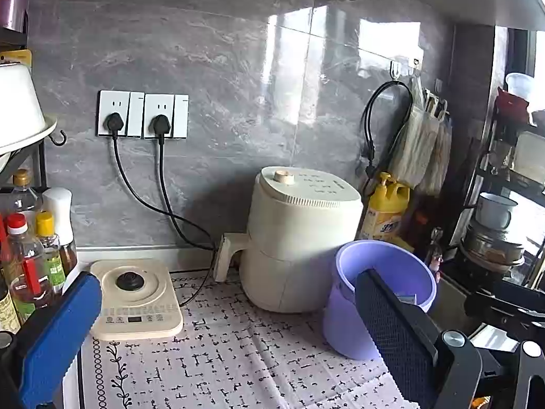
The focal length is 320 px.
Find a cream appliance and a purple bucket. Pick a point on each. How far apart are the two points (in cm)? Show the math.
Cream appliance: pixel (306, 213), depth ~ 53.1 cm
Purple bucket: pixel (398, 267), depth ~ 55.2 cm
Offset in the image plane ~ 23.5 cm
Depth offset = 55.2 - 53.1 = 2.1 cm
Distance = sqrt(offset in the image plane**2 + depth offset**2) = sqrt(23.5**2 + 2.1**2) = 23.6 cm
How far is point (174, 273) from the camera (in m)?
0.708
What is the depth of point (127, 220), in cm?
66.9
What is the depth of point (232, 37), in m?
0.602
